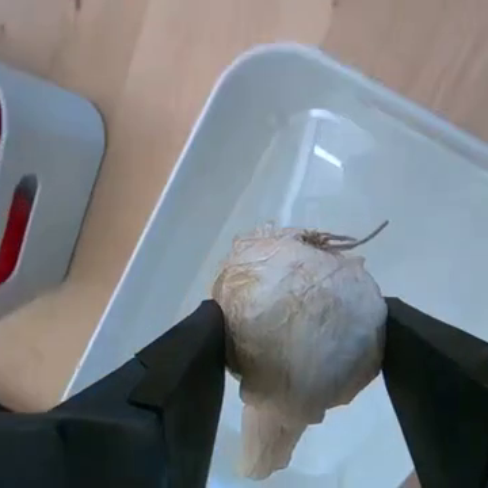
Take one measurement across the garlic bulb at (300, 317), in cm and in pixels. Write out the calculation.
True size: about 4.8 cm
Endpoints: (299, 229), (302, 431)
Size in pixels = sqrt((302 - 299)^2 + (431 - 229)^2) = 202 px
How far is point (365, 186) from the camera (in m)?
0.21
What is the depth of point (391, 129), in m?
0.21
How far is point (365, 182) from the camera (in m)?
0.21
